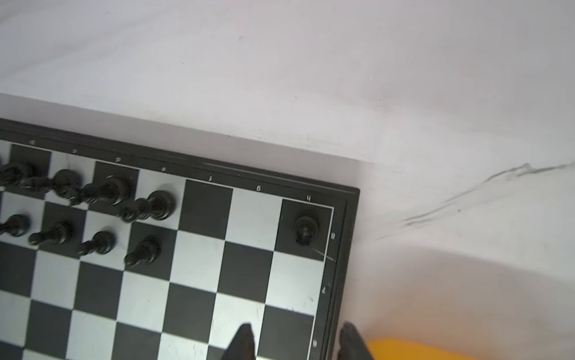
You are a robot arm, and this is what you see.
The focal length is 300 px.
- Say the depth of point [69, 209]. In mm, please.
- ~225 millimeters
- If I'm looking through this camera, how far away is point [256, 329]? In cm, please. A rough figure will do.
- ~21 centimeters
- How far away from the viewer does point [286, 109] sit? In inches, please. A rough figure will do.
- ~9 inches
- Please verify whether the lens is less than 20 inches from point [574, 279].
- Yes
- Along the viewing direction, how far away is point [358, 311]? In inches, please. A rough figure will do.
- ~9 inches
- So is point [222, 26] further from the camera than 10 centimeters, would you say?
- Yes
